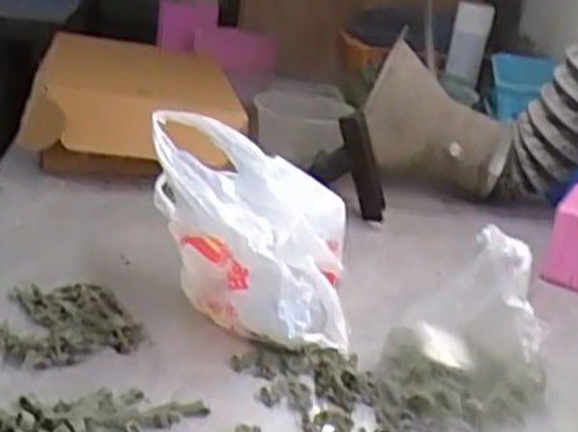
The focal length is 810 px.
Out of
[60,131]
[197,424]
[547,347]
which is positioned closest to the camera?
[197,424]

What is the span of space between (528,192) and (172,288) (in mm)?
533

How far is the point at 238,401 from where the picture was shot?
632 millimetres

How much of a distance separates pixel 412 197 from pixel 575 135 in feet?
0.721

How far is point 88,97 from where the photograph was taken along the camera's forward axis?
39.57 inches

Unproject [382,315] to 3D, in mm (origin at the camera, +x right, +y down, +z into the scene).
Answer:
(102, 108, 880)

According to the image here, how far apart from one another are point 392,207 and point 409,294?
0.743 ft

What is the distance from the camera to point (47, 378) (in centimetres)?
62.6

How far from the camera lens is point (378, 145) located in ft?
3.531

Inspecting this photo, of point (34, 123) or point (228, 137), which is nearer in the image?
point (228, 137)

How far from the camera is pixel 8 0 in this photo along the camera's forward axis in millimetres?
2636

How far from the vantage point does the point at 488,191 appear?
1073mm

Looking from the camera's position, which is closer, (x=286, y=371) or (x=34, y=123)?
(x=286, y=371)

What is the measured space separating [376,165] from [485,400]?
0.515 m

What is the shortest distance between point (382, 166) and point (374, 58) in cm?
41.6

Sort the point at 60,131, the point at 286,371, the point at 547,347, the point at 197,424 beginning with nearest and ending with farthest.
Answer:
the point at 197,424, the point at 286,371, the point at 547,347, the point at 60,131

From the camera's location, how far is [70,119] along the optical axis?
1.025 metres

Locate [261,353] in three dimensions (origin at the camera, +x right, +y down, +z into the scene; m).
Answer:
(-0.024, 0.117, 0.690)

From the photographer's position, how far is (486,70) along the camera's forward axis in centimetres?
141.0

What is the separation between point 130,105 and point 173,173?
32.1 centimetres

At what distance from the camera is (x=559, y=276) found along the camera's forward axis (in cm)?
89.4

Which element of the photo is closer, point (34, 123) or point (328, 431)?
point (328, 431)

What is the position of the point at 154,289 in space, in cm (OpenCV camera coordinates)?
(-13.4, 7.3, 79.9)
